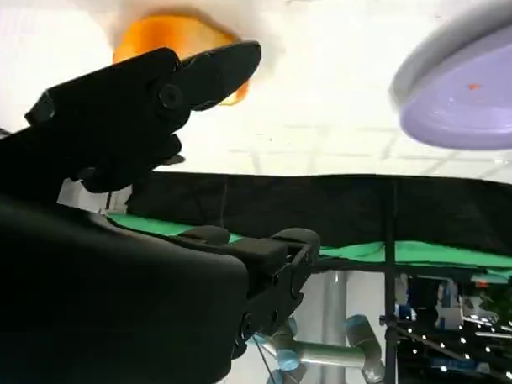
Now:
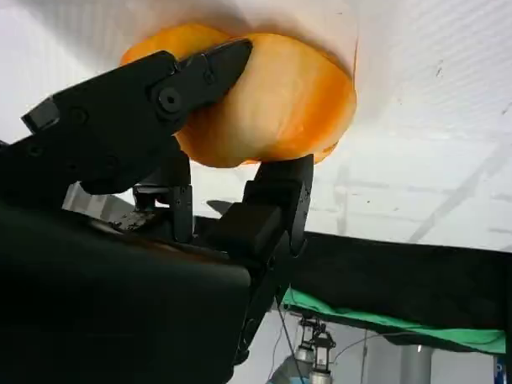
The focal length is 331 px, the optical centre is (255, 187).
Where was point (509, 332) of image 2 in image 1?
[387, 242]
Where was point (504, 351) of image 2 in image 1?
[383, 259]
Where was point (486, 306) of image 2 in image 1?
[371, 225]
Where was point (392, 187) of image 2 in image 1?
[283, 127]
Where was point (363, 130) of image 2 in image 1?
[257, 87]
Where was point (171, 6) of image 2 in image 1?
[136, 12]
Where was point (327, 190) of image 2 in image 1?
[241, 133]
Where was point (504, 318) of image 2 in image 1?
[383, 232]
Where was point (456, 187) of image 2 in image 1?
[322, 124]
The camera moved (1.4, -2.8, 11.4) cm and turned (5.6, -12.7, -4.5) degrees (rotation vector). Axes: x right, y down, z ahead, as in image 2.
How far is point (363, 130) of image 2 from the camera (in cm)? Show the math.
Same point in image 1: (257, 87)
Lens distortion: small
With the camera's turn undone = (257, 87) rotated by (-5.6, 12.7, 4.5) degrees = (337, 123)
Disparity in x = 337 - 363 = -26 px
Pixels from centre = 337 - 255 = 82 px
Depth = (focal length × move right - pixels from centre × move ahead) / disparity = (331 × 1.4 - 82 × 11.4) / (-26) = (463.4 - 934.8) / (-26) = -471.4 / (-26) = 18.1 cm
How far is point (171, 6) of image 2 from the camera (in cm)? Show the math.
Same point in image 1: (136, 12)
Lens distortion: small
With the camera's turn undone = (136, 12) rotated by (-5.6, 12.7, 4.5) degrees = (229, 53)
Disparity in x = 229 - 171 = 58 px
Pixels from centre = 229 - 255 = -26 px
Depth = (focal length × move right - pixels from centre × move ahead) / disparity = (331 × 1.4 - (-26) × 11.4) / 58 = (463.4 - (-296.4)) / 58 = 759.8 / 58 = 13.1 cm
